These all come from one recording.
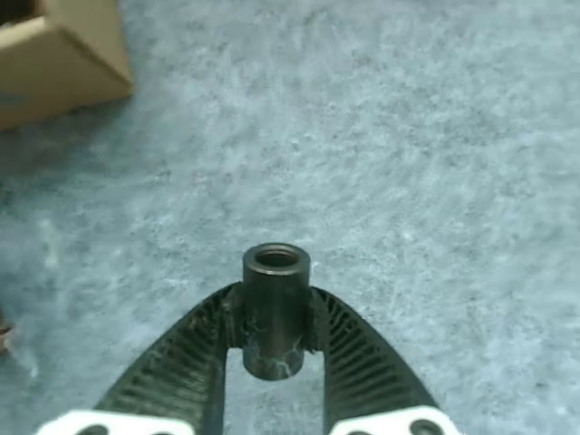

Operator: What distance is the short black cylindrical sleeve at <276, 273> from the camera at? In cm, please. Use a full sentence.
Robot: Looking through the camera, the short black cylindrical sleeve at <276, 273> is about 10.6cm away.
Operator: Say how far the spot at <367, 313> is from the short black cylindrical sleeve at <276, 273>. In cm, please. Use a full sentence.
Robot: Between the spot at <367, 313> and the short black cylindrical sleeve at <276, 273>, the distance is 6.3cm.
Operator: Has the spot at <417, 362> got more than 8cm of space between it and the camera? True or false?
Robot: true
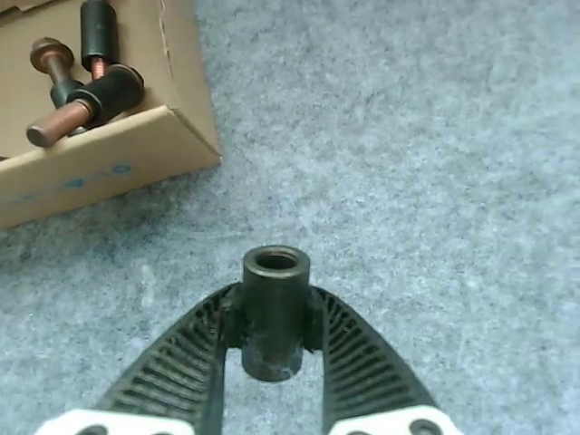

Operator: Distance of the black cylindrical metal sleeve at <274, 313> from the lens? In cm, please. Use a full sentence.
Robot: The estimated depth of the black cylindrical metal sleeve at <274, 313> from the camera is 10.4cm.
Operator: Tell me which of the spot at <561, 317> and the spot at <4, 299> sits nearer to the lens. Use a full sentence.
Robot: Looking at the spot at <561, 317> and the spot at <4, 299>, the camera sits closer to the spot at <561, 317>.
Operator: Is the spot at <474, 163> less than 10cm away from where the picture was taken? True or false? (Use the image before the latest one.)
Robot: false
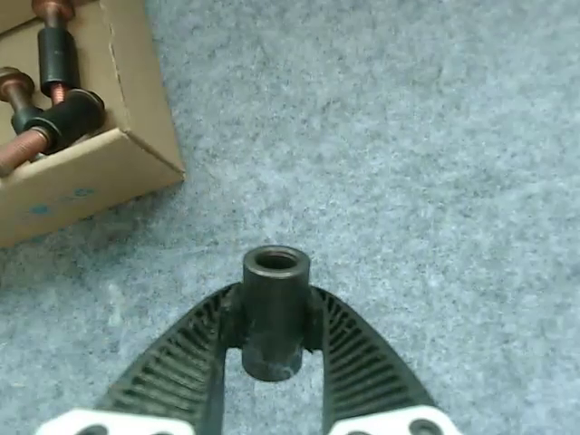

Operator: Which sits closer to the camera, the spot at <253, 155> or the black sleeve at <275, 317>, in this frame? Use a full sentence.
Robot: Between the spot at <253, 155> and the black sleeve at <275, 317>, the one closer to the camera is the black sleeve at <275, 317>.
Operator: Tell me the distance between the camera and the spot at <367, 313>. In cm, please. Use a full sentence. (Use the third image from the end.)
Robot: The z-distance from the camera to the spot at <367, 313> is 15.6cm.
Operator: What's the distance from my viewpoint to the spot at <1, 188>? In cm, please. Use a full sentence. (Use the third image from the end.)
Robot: The range from the camera to the spot at <1, 188> is 17.1cm.
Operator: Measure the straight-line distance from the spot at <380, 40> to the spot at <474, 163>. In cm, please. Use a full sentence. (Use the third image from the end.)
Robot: The distance of the spot at <380, 40> from the spot at <474, 163> is about 6.0cm.
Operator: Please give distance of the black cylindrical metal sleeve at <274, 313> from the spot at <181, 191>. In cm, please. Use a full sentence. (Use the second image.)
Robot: The Euclidean distance from the black cylindrical metal sleeve at <274, 313> to the spot at <181, 191> measures 11.4cm.
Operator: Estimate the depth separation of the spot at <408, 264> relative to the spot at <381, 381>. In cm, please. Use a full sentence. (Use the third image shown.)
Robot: How much farther the spot at <408, 264> is than the spot at <381, 381> from the camera: 8.6cm.
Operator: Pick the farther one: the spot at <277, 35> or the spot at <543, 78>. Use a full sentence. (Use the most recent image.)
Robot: Between the spot at <543, 78> and the spot at <277, 35>, the one that lies farther from the camera is the spot at <277, 35>.
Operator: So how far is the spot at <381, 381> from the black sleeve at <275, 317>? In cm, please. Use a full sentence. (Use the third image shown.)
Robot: The spot at <381, 381> and the black sleeve at <275, 317> are 3.4cm apart.
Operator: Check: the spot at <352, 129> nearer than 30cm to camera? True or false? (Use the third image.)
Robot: true
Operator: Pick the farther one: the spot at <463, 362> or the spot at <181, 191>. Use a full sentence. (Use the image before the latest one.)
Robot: Between the spot at <463, 362> and the spot at <181, 191>, the greater distance from the camera belongs to the spot at <181, 191>.
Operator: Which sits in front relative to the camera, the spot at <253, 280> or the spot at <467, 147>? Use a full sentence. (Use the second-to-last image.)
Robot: Of the spot at <253, 280> and the spot at <467, 147>, the lower depth value goes to the spot at <253, 280>.
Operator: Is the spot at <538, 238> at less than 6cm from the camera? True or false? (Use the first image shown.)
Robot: false
